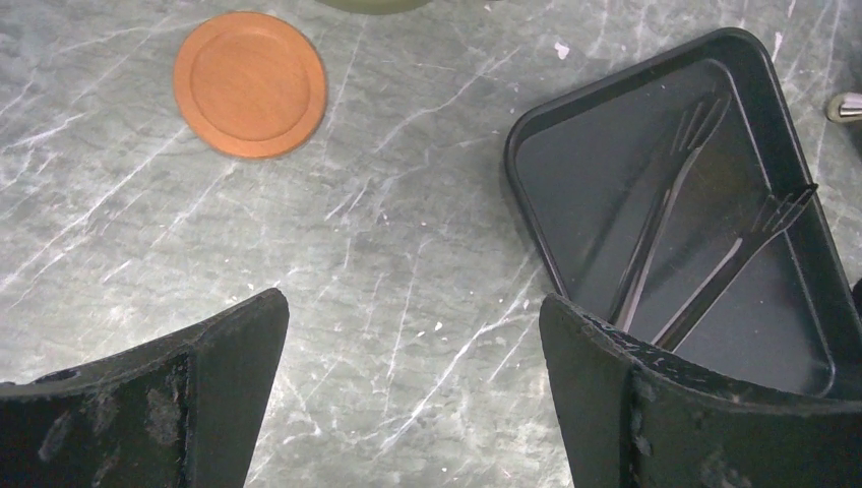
### Does the orange saucer at column 249, row 76 lie within pixel columns width / 2 to width?
No

### Moving the orange saucer at column 249, row 76 away from the photo's centre by pulling: which side is the puller on, left or right?
Left

